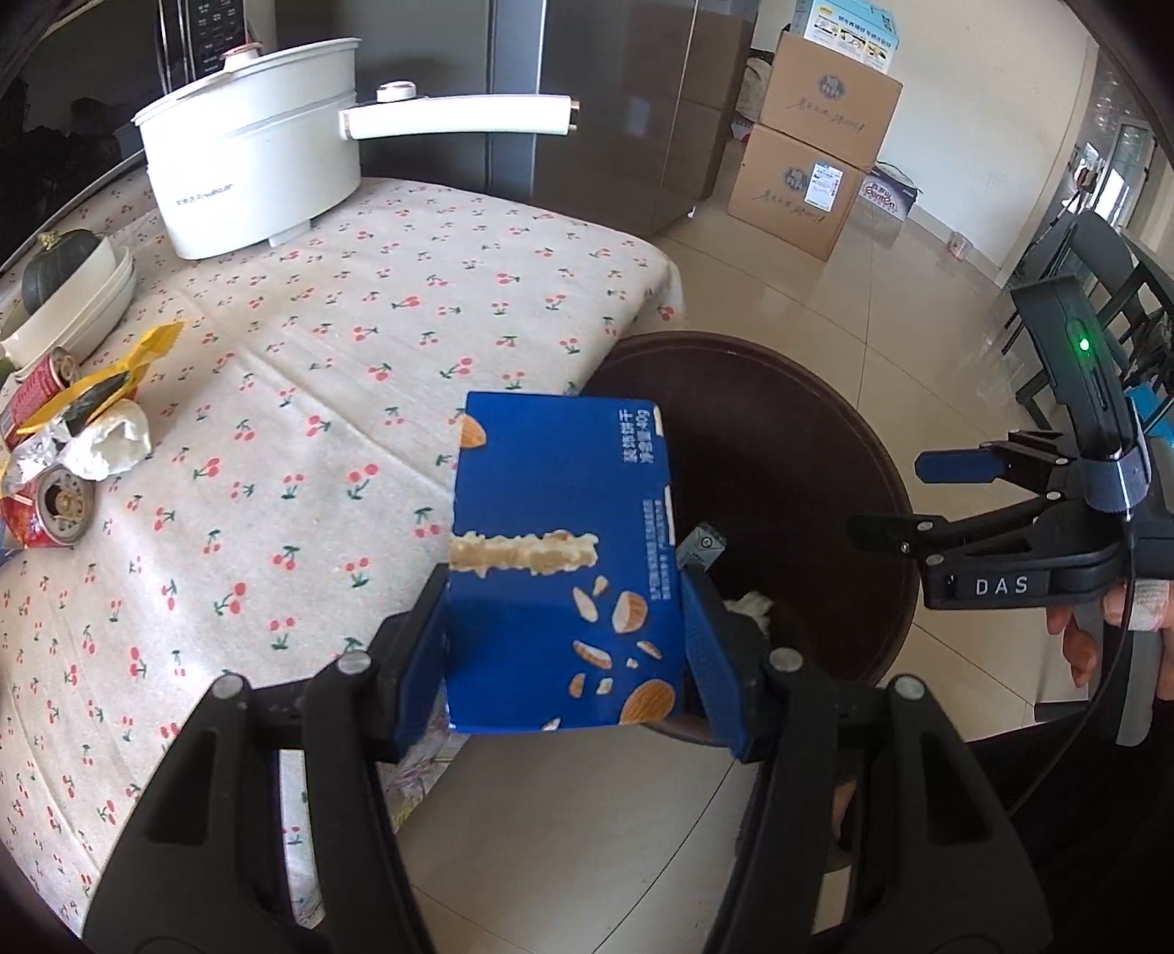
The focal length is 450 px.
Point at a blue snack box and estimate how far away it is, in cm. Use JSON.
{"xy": [558, 558], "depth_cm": 10.8}
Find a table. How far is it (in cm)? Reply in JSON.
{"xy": [367, 309], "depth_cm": 24.8}
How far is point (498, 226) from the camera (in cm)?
31.9
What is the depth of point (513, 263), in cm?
28.4
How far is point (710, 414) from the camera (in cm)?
34.2
